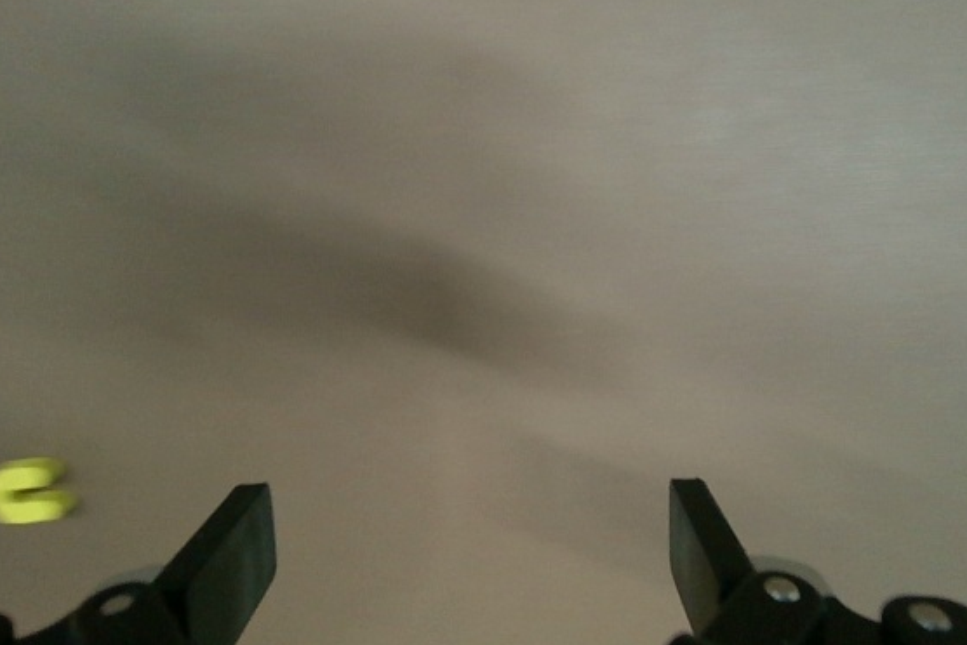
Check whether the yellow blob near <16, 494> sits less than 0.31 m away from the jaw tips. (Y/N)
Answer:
Y.
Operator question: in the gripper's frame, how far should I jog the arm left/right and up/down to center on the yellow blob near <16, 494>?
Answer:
Left by 0.178 m, then down by 0.045 m.
